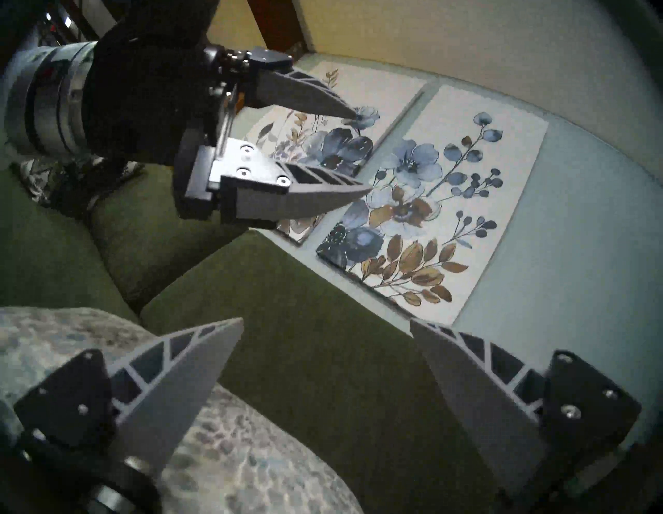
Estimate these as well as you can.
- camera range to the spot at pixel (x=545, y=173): 98.8 centimetres
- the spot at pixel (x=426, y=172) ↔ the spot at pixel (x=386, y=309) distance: 65.0 centimetres
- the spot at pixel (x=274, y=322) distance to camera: 59.7 centimetres
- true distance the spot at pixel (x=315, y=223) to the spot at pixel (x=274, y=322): 66.1 centimetres
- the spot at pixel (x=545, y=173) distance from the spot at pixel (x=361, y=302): 102.2 centimetres
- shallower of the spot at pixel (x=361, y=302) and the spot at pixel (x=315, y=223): The spot at pixel (x=361, y=302)
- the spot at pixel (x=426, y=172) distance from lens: 111.6 centimetres
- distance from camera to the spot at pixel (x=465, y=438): 42.9 centimetres
